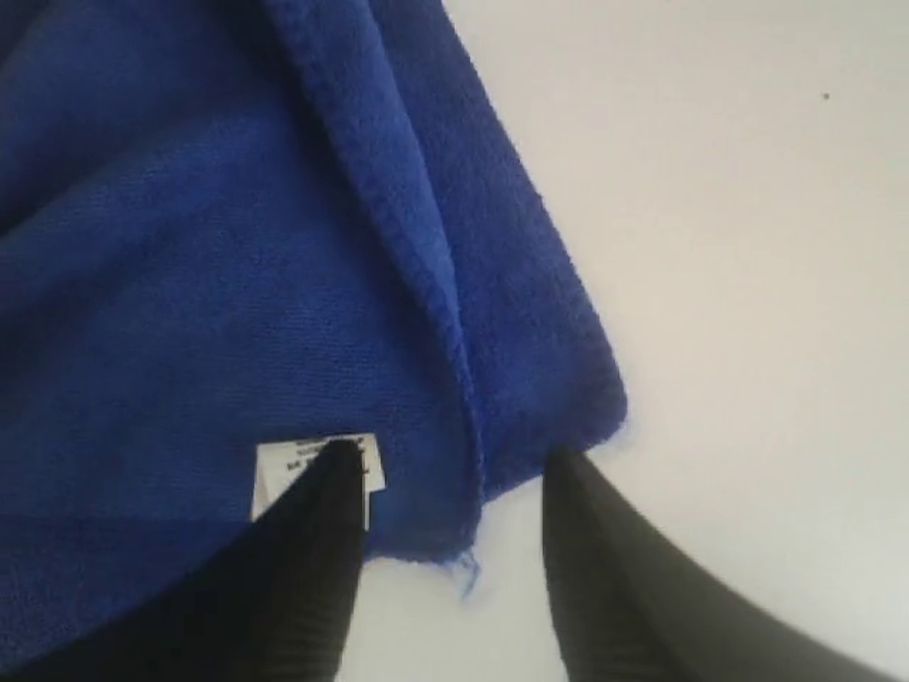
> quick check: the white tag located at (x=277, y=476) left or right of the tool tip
left
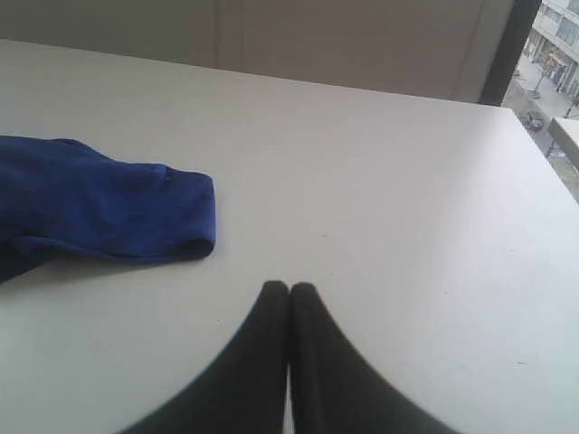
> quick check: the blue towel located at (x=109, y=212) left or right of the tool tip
left
